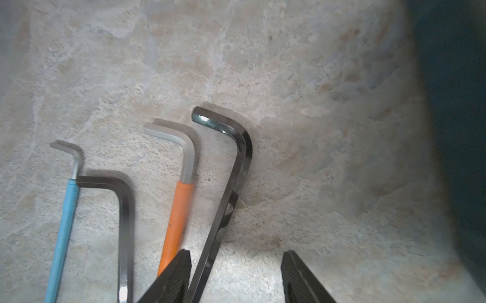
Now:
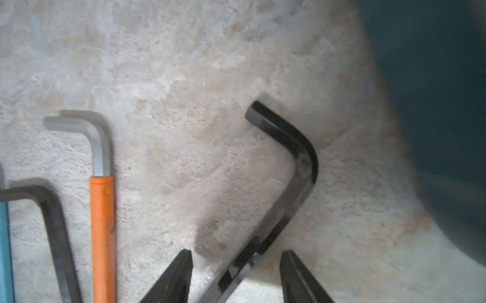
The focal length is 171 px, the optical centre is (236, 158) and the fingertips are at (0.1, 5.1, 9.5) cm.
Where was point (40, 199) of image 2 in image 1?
[123, 192]
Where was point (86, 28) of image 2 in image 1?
[196, 58]
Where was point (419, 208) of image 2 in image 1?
[453, 258]
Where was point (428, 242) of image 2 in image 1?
[458, 287]
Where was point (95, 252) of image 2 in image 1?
[166, 248]
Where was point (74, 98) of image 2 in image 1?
[171, 111]
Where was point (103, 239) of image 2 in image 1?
[176, 238]
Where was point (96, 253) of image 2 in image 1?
[167, 249]
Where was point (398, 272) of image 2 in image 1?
out of view
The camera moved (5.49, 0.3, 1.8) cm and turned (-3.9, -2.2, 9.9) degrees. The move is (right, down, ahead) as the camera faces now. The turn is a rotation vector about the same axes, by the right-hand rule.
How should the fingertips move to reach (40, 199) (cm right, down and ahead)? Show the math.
Match in image 1: (123, 192)
Lens distortion: small
Without the rotation = (123, 192) rotated by (3.9, 2.2, -9.9) degrees = (140, 197)
Shift in x = 140 − 40 = 100 px
Pixels from centre = 140 − 236 = -96 px
Depth = (focal length × move right − pixels from centre × move ahead) ÷ shift = (171 × 5.49 − (-96) × 1.8) ÷ 100 = (938.79 − (-172.8)) ÷ 100 = 1111.59 ÷ 100 = 11.1 cm
Right of the camera ≈ -12.8 cm
Down from the camera ≈ 2.5 cm
Offset = (right, down, depth) − fingertips = (-12.8, 2.5, 11.1) − (0.1, 5.1, 9.5) = (-12.9, -2.6, 1.6) cm
Would the fingertips close on that exact spot? no
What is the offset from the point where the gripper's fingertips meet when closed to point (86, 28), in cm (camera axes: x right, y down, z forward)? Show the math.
Match in image 1: (196, 58)
Lens distortion: small
Without the rotation = (196, 58) rotated by (3.9, 2.2, -9.9) degrees = (183, 51)
Shift in x = 183 − 86 = 97 px
Pixels from centre = 183 − 236 = -53 px
Depth = (focal length × move right − pixels from centre × move ahead) ÷ shift = (171 × 5.49 − (-53) × 1.8) ÷ 97 = (938.79 − (-95.4)) ÷ 97 = 1034.19 ÷ 97 = 10.7 cm
Right of the camera ≈ -9.5 cm
Down from the camera ≈ -7.7 cm
Offset = (right, down, depth) − fingertips = (-9.5, -7.7, 10.7) − (0.1, 5.1, 9.5) = (-9.6, -12.8, 1.2) cm
Would the fingertips close on that exact spot? no
